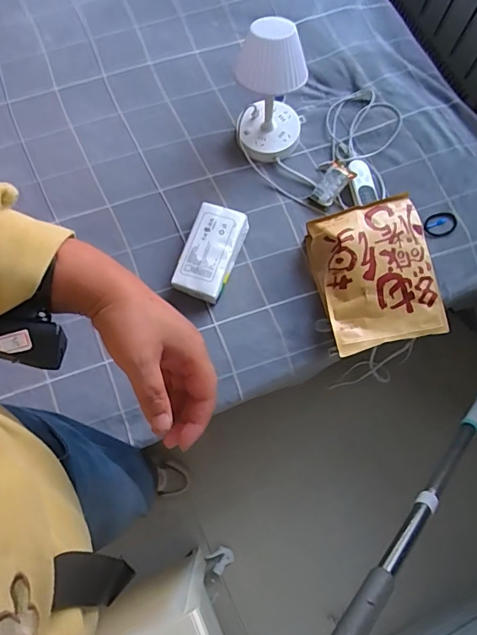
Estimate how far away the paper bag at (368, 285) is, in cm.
86.7
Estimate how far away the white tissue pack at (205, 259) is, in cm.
90.3
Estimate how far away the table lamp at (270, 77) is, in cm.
91.2
